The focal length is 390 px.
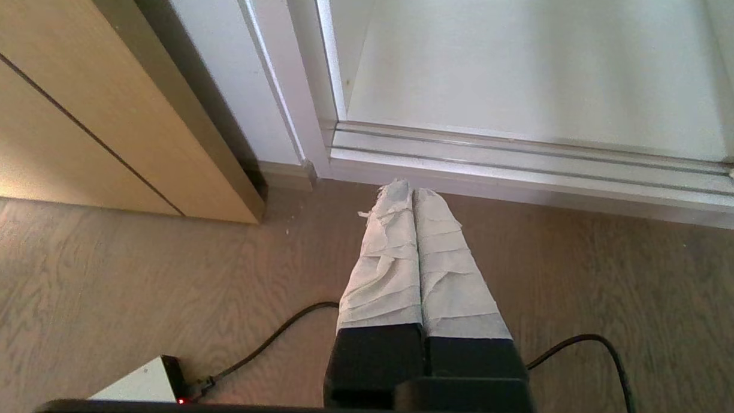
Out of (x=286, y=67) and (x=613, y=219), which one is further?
(x=613, y=219)

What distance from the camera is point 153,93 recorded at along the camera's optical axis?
43.5 centimetres

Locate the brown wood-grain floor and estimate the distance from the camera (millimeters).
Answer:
(137, 272), 758 millimeters

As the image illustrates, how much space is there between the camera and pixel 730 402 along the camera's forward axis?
0.631 meters

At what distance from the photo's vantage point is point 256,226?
2.607 ft

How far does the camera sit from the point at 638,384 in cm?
64.7

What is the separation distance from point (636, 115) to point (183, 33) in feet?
2.756

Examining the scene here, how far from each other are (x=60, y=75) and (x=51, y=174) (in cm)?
33.8

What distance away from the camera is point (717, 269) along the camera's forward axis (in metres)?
0.728

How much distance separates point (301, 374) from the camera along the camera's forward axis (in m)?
0.663

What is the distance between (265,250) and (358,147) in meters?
0.275

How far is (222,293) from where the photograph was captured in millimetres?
733

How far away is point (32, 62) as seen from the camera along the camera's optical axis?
41.6cm

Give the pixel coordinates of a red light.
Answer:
(181, 401)

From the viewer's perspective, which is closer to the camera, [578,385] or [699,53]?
[578,385]

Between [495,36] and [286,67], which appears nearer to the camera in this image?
[286,67]

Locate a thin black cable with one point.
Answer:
(269, 341)

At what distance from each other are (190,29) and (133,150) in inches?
7.68

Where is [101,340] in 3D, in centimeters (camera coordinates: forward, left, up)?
(70.2, 47.9, -24.2)

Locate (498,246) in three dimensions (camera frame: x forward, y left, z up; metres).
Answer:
(0.764, -0.257, -0.078)
